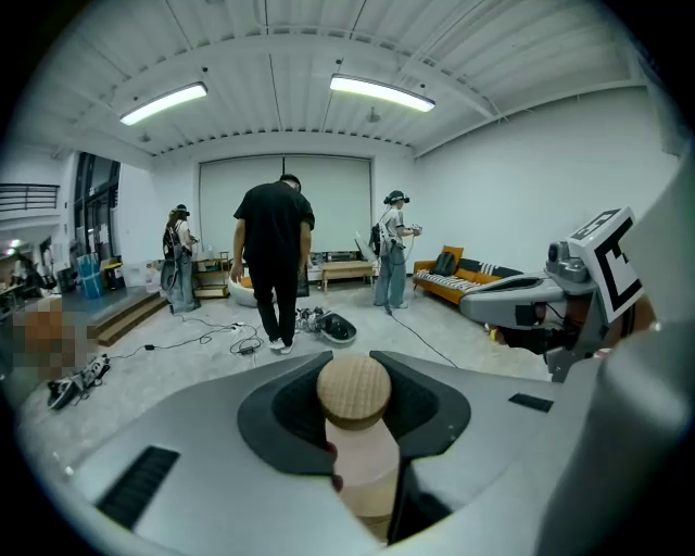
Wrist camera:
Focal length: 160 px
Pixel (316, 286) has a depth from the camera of 10.7 feet.
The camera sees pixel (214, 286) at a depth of 8.5 feet.
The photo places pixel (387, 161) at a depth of 10.0 feet.
